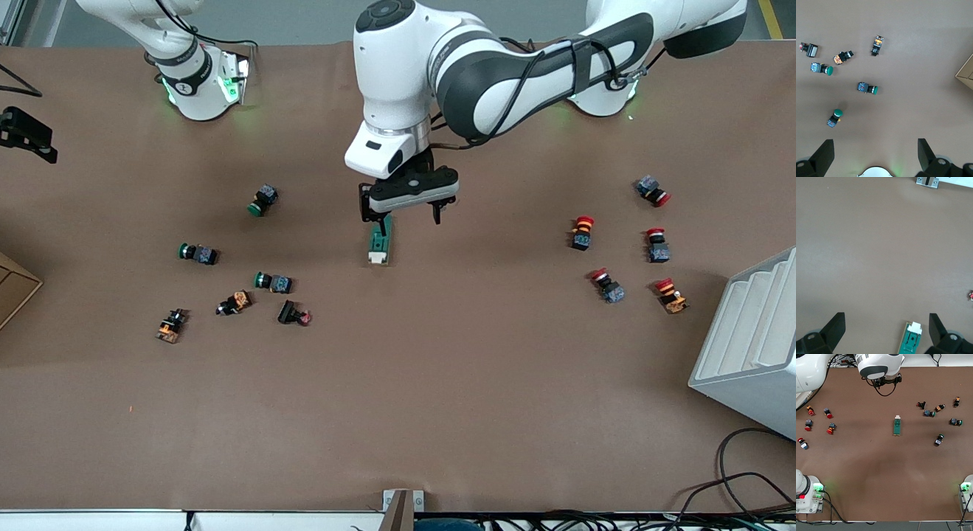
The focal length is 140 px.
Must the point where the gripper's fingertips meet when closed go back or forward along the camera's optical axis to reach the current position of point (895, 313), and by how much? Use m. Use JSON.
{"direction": "forward", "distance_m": 0.280}

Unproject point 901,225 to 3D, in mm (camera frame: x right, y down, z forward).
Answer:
(60, -141, 498)

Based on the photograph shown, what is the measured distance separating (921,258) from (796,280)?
0.420 m

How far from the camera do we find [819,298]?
1.555 feet

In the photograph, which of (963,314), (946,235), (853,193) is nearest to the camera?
(963,314)

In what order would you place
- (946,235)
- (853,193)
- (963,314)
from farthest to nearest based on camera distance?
1. (853,193)
2. (946,235)
3. (963,314)

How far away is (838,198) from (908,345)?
0.546 meters

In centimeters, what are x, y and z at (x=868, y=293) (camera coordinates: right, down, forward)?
(-5.2, 8.8, 46.4)

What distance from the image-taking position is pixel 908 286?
456mm

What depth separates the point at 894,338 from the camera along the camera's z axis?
1.411 feet

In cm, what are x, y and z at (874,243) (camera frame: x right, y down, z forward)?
(-3.4, -7.5, 49.4)

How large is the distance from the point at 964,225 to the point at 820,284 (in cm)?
52.8

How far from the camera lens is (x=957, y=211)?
49.2 cm

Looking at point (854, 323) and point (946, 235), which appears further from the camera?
point (946, 235)

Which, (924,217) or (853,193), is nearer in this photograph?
(924,217)

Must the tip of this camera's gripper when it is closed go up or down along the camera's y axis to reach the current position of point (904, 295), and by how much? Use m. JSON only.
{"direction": "down", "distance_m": 0.033}

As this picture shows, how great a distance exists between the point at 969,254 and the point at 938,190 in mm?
261

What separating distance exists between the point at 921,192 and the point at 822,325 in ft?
1.859

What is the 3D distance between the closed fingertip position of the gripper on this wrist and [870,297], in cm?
30.2

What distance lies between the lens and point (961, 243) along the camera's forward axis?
468mm

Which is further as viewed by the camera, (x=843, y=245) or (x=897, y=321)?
(x=843, y=245)

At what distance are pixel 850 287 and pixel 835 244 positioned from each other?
0.517ft

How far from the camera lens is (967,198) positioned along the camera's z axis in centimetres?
49.8

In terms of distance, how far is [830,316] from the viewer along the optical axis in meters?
0.460

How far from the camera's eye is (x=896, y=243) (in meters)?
0.487

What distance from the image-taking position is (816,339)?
0.343 ft

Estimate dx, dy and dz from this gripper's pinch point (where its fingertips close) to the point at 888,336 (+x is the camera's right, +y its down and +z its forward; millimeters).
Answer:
(9, 154, 269)
